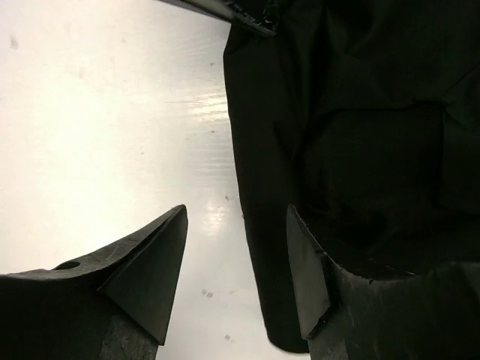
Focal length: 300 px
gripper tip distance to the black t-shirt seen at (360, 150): 96 mm.
